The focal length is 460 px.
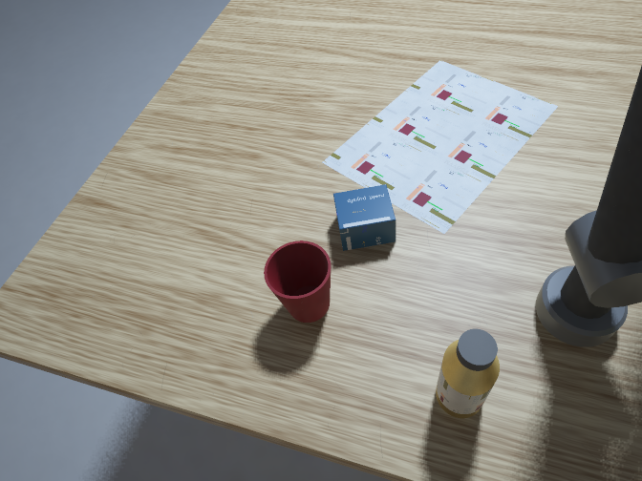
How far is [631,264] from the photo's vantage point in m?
0.356

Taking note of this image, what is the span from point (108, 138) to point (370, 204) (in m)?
2.079

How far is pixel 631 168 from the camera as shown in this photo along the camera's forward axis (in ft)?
0.937

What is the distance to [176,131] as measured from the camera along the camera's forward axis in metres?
0.746

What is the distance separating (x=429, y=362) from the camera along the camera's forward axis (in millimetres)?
475

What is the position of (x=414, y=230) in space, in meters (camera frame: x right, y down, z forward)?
(0.118, -0.013, 0.573)

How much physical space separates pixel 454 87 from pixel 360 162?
21.7 cm

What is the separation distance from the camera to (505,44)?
770 mm

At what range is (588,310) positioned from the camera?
16.98 inches

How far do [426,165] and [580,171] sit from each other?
0.662 feet

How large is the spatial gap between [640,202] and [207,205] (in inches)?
20.00

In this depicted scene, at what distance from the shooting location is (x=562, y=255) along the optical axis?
525 mm

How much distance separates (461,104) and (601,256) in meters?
0.397

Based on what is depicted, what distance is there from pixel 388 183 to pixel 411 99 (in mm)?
180

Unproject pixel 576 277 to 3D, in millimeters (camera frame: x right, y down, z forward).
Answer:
(240, 35, 419)

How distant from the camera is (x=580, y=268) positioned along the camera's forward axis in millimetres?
395

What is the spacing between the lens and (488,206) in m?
0.579

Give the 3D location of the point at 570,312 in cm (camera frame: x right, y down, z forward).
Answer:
(25.1, 7.2, 44.8)
